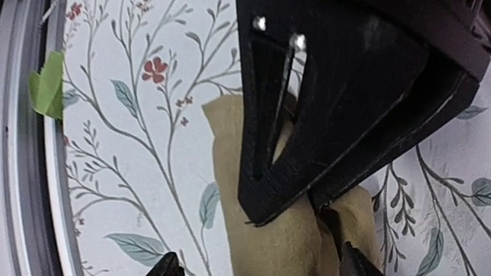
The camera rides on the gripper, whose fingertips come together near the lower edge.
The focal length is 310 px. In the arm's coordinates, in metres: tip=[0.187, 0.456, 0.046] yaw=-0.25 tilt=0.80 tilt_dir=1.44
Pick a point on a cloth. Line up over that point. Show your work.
Cloth: pixel (286, 261)
Where the gripper would land: (262, 264)
Error right in the picture ~ 0.008 m
Error up in the picture ~ 0.001 m
Picture right, in the arm's axes = (cos(yaw), sin(yaw)) = (cos(-0.25), sin(-0.25)) = (0.969, -0.247)
Picture up, in the arm's axes = (-sin(yaw), cos(yaw)) = (0.247, 0.969)
Move = error right * picture right + error up * picture up = 0.008 * (0.969, -0.247) + 0.001 * (0.247, 0.969) = (0.008, -0.001) m
New position = tip + move = (0.187, 0.456) + (0.008, -0.001) = (0.195, 0.455) m
Distance to move = sqrt(0.008**2 + (-0.001)**2) = 0.008 m
Lined up before moving (within 0.02 m)? 0.008 < 0.02, so yes
